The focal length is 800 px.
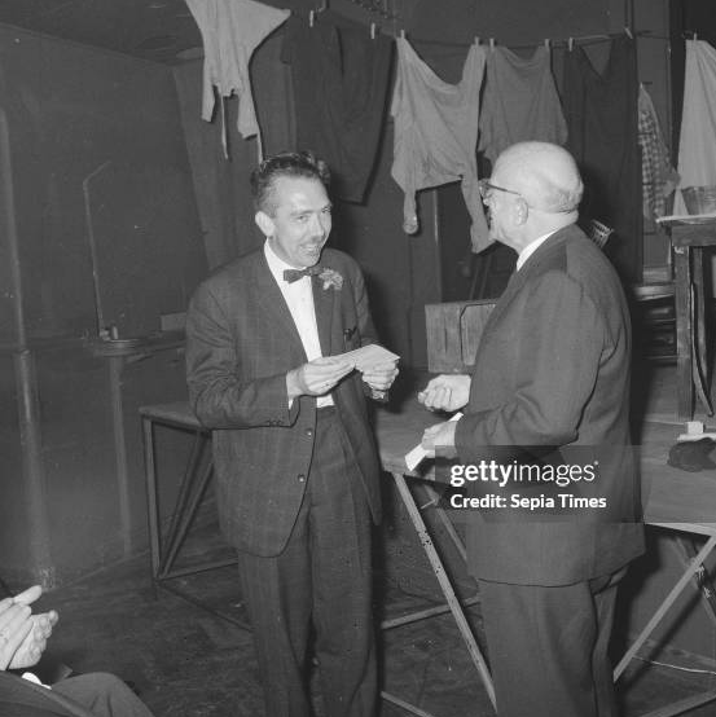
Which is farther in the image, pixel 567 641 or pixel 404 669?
pixel 404 669

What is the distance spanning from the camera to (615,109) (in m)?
6.82

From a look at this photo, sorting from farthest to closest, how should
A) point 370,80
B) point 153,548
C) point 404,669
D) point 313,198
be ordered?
point 370,80, point 153,548, point 404,669, point 313,198

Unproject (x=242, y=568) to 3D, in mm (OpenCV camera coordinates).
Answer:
(-379, 692, 2634)

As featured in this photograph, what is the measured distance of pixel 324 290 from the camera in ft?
8.78

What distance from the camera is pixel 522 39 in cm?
817

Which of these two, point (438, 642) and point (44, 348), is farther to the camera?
point (44, 348)

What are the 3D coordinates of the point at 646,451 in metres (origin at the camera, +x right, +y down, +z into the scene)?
(1.07, 0.34, 2.95)

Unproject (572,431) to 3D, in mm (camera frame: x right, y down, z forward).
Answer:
(528, 180, 1956)

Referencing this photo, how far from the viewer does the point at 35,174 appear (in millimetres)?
4992

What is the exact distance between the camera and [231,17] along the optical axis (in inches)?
200

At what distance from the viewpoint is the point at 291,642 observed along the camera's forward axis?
2607 mm

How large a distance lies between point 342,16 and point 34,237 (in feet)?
11.3

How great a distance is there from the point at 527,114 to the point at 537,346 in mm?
5490

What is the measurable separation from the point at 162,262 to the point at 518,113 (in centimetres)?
330

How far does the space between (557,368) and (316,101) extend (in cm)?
439

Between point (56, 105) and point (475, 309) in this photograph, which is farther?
point (56, 105)

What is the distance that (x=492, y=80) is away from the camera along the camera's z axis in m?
6.76

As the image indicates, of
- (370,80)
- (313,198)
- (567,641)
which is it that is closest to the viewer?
(567,641)

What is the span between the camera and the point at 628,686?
11.6 feet

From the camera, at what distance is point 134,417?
5606 mm

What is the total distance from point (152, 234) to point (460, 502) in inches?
165

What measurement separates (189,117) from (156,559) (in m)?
3.38
